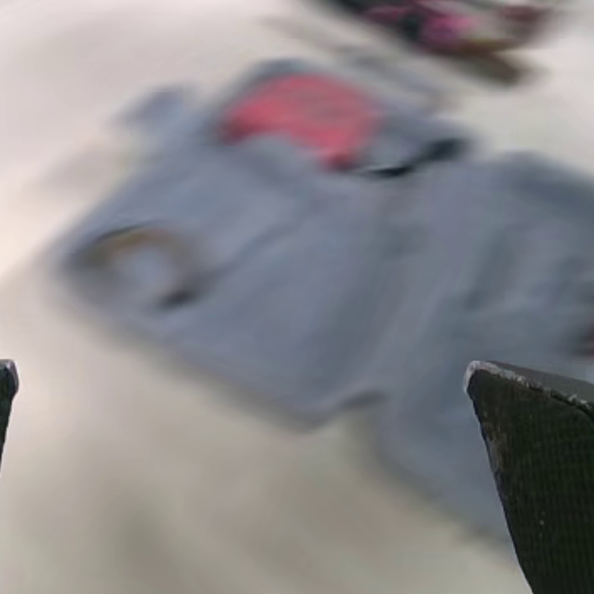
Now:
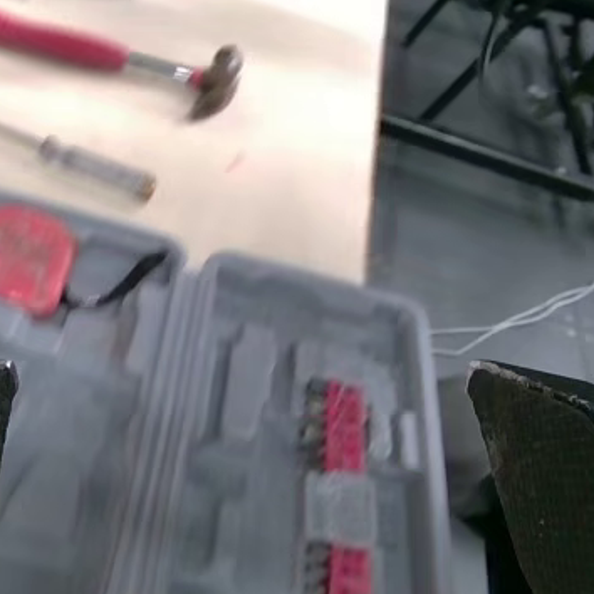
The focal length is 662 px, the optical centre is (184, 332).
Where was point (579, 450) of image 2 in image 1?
on the gripper
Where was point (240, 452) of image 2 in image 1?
[504, 320]
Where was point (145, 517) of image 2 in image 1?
[396, 333]
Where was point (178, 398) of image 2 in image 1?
[449, 251]
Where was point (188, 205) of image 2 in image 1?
[484, 121]
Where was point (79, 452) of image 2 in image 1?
[338, 275]
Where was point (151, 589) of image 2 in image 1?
[392, 389]
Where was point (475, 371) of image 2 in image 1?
on the gripper
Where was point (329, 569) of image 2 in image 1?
out of view
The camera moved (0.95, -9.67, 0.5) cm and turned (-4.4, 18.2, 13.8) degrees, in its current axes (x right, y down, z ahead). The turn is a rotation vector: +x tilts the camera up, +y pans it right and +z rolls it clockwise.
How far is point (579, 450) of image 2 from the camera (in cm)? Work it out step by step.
Match in image 1: it moves with the camera, so can't triangulate
Estimated depth: about 7.2 cm
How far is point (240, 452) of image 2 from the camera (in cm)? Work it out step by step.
Match in image 1: (504, 320)
Lens distortion: small
Without the rotation = (504, 320) rotated by (4.4, -18.2, -13.8) degrees = (259, 227)
Disparity in y = 227 - 452 = -225 px
Pixels from centre = 227 - 332 = -105 px
Depth = (focal length * move down - pixels from centre * move ahead) / disparity = (662 * (-9.67) - (-105) * 0.5) / (-225) = (-6401.54 - (-52.5)) / (-225) = -6349.04 / (-225) = 28.2 cm
